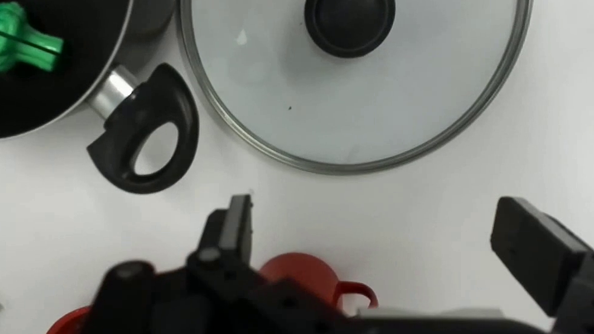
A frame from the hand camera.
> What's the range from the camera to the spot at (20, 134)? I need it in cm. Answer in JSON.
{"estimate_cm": 26.5}
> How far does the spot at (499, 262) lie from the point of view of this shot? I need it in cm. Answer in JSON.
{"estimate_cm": 38.2}
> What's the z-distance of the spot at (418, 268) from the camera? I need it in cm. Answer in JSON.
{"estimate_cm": 39.1}
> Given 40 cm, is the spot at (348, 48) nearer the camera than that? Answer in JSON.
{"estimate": true}
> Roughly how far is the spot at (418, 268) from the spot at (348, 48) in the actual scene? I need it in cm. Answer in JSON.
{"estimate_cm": 20.9}
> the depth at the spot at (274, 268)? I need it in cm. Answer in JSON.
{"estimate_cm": 37.3}
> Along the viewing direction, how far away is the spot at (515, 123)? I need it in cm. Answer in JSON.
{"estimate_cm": 34.0}
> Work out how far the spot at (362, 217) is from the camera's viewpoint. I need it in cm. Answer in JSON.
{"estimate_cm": 37.9}
